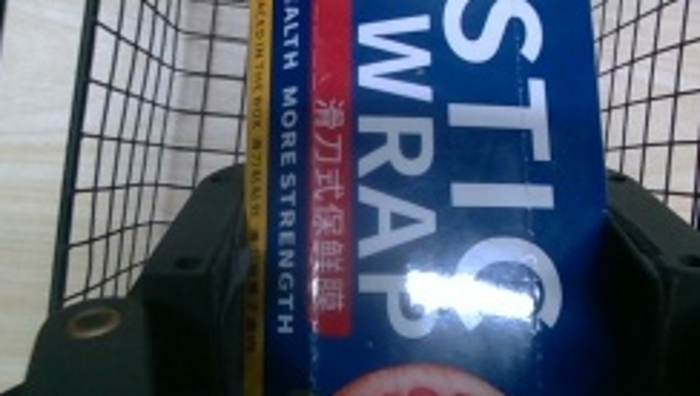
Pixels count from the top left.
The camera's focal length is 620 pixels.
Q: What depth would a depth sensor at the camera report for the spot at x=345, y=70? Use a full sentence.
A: The photo places the spot at x=345, y=70 at a depth of 3 inches.
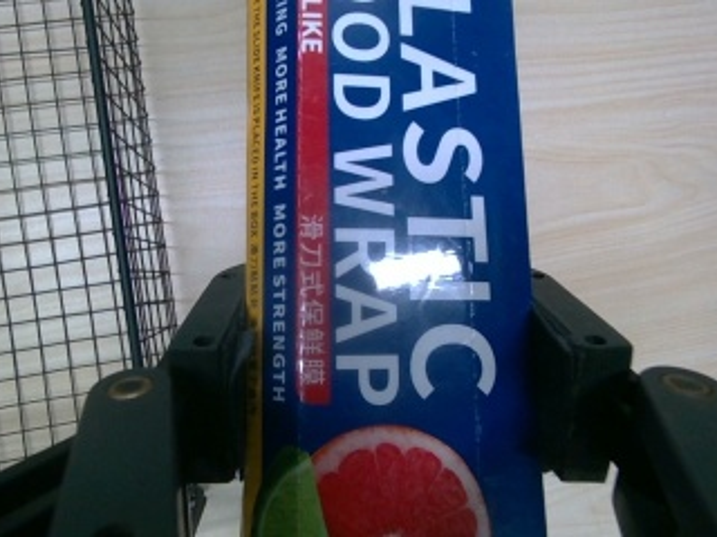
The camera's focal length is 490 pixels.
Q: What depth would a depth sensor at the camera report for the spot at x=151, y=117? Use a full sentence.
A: The photo places the spot at x=151, y=117 at a depth of 9 inches.
